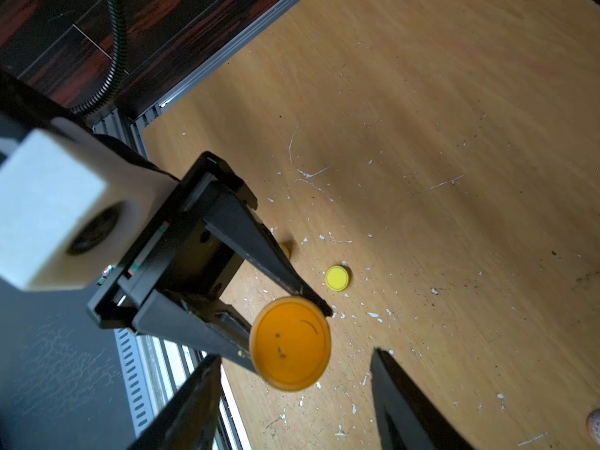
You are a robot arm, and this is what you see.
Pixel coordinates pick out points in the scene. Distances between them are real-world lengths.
distance from the point at <51, 353> to the point at <93, 73> is roughly 52.9 cm
The distance between the camera and the point at <51, 353> comes out to 46.6 cm.
Looking at the point at <93, 73> and the point at <384, 323>, what sits nearer the lens is the point at <384, 323>.
Along the camera's viewing axis, the point at <345, 415> is 32.4 cm out.
Seen from the camera, the point at <535, 205> lies at a depth of 32.0 cm.
The distance from the point at <345, 415> to the point at <384, 323> is 11.8 cm.
Between the point at <535, 205> and the point at <226, 85>, the distance is 53.5 cm.
Relative to the camera, the point at <378, 29> sits at a depth of 43.8 cm.
